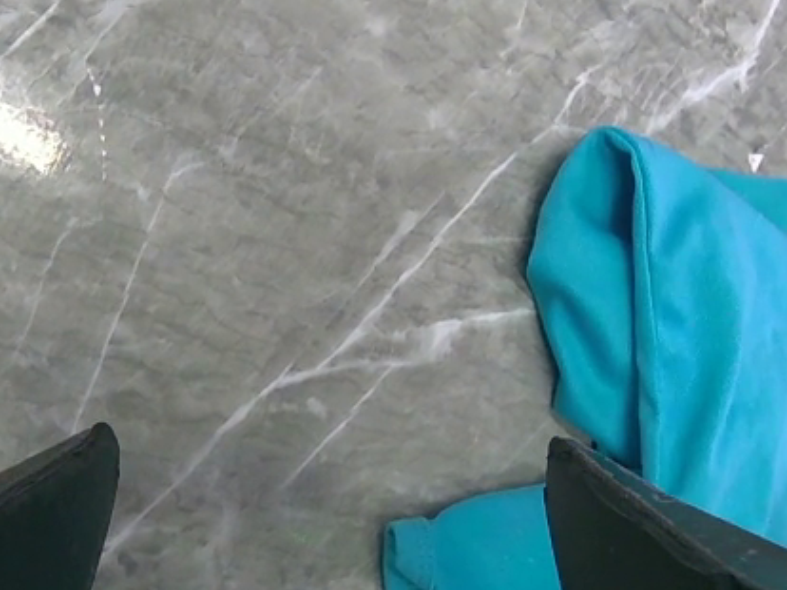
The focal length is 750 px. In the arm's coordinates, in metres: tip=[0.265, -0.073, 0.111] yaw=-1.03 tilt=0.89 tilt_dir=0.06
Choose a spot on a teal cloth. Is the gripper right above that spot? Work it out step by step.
Teal cloth: pixel (727, 368)
Spot straight below the gripper: (186, 383)
Gap right in the image ≈ 0.199 m
Gap up in the image ≈ -0.001 m
Image right, in the arm's axes = (cos(yaw), sin(yaw)) = (cos(-1.03), sin(-1.03)) = (0.515, -0.857)
Image up, in the arm's axes = (-sin(yaw), cos(yaw)) = (0.857, 0.515)
Move = gap right × image right + gap up × image up = 0.199 × (0.515, -0.857) + (-0.001) × (0.857, 0.515) = (0.102, -0.171) m
Target = tip + move = (0.265, -0.073) + (0.102, -0.171) = (0.367, -0.244) m
Distance to move = √(0.102² + (-0.171)²) = 0.199 m
Lined up (within 0.02 m)? 0.199 ≥ 0.02, so no
